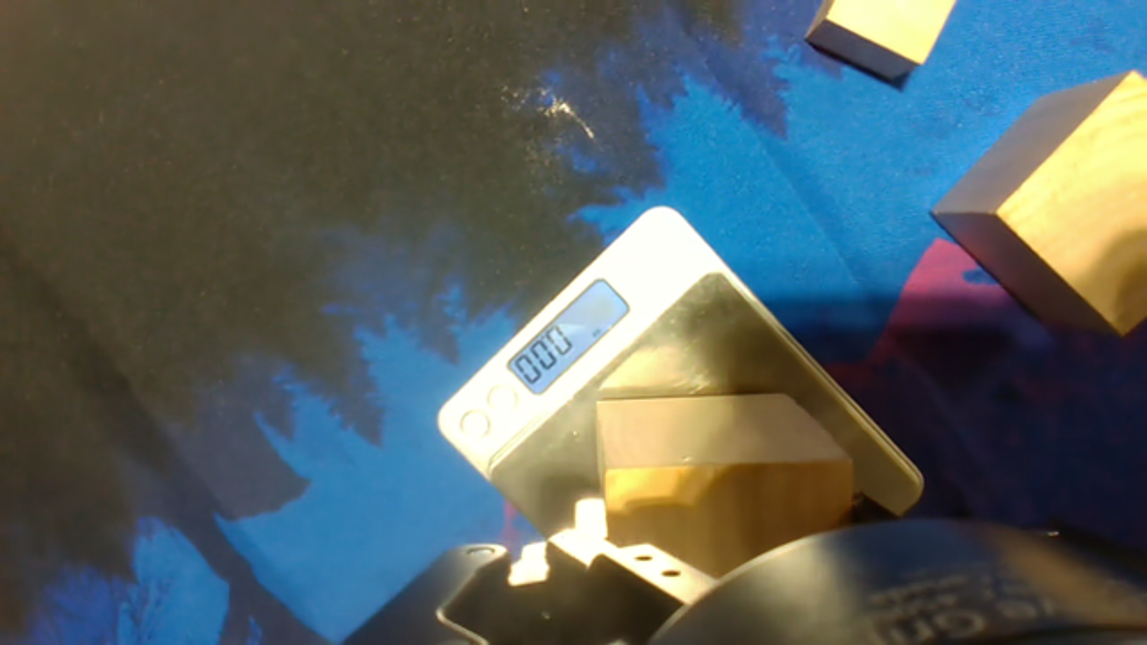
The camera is 26.8 centimetres above the table.
